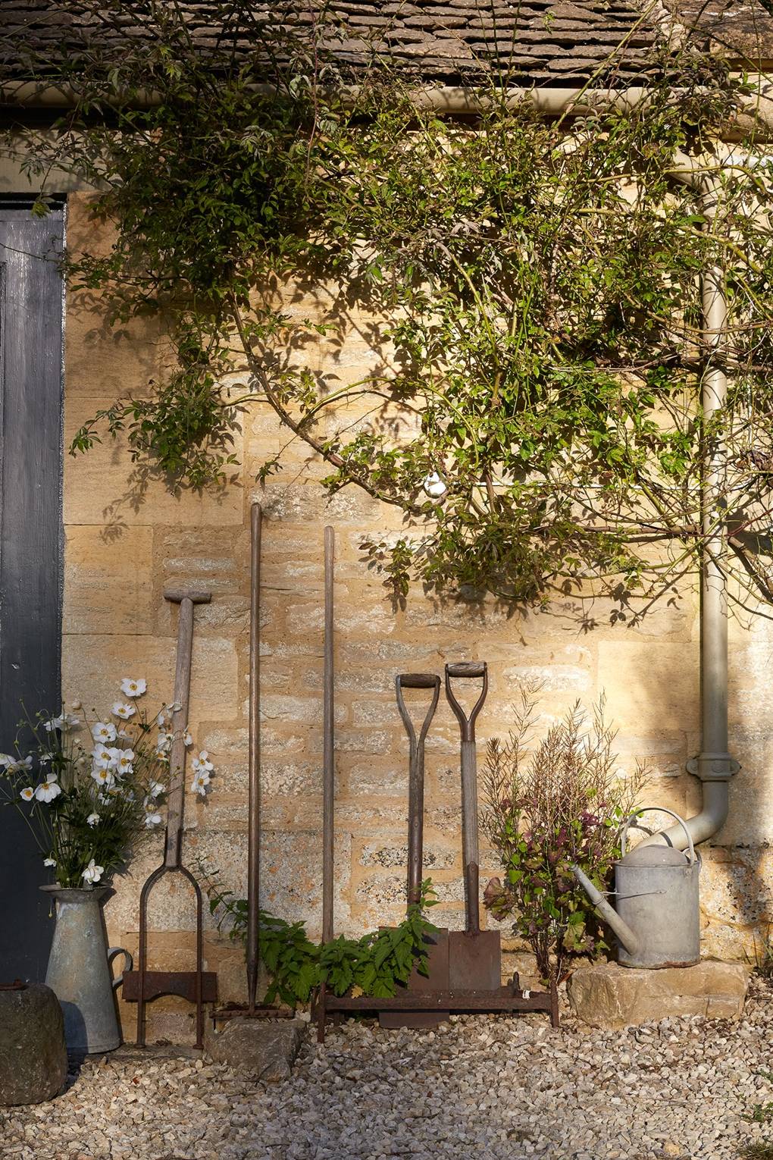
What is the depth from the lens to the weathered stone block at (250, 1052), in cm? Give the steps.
Opposite edges: (206, 1045), (300, 1047)
Physical size parallel to the image plane ≈ 29.5 cm
Size in the image = √((300 - 206)² + (1047 - 1045)²) = 94 px
Focal length ≈ 1130 px
Distance = focal length × physical size / size in the image = 1130 × 29.5 / 94 = 354.6 cm
